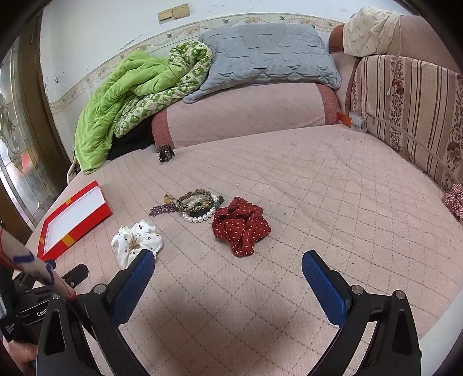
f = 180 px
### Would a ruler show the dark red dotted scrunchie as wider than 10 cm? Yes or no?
no

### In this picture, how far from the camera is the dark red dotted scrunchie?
Somewhere near 23.5 cm.

